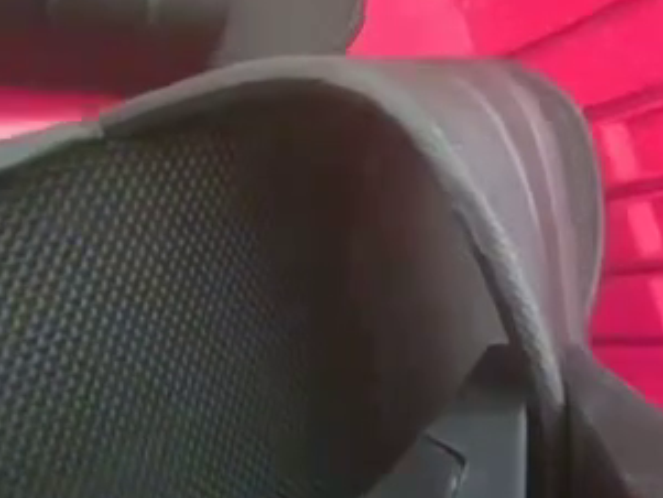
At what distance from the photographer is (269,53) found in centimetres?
23.8

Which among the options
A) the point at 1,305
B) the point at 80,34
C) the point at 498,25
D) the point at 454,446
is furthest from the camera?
the point at 498,25

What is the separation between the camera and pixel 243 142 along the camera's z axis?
4.80 inches

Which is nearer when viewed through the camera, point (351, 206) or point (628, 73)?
point (351, 206)

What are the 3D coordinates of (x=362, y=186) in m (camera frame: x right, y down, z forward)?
(0.006, -0.011, 0.131)

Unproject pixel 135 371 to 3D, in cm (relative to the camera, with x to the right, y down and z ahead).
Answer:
(-3.1, 2.0, 12.3)

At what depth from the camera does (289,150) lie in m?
0.12

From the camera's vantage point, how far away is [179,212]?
0.401ft

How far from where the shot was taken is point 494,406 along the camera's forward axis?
78 mm

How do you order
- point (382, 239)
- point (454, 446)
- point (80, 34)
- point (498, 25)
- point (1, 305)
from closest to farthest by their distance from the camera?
point (454, 446), point (1, 305), point (382, 239), point (80, 34), point (498, 25)

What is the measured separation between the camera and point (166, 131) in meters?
0.12

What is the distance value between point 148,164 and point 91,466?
0.05 meters

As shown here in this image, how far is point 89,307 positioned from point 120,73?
0.13m

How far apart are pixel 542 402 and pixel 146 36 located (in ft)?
0.57

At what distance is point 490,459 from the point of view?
0.07 meters

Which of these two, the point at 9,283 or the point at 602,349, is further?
the point at 602,349

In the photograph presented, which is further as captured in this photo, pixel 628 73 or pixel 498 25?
pixel 498 25

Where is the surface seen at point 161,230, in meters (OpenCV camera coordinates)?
(-0.027, -0.003, 0.122)

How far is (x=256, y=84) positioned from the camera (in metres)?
0.10

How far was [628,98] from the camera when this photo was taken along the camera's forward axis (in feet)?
0.84

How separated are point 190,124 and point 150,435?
0.170 ft

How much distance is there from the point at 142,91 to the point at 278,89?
0.474ft

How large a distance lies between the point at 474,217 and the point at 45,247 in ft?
0.22
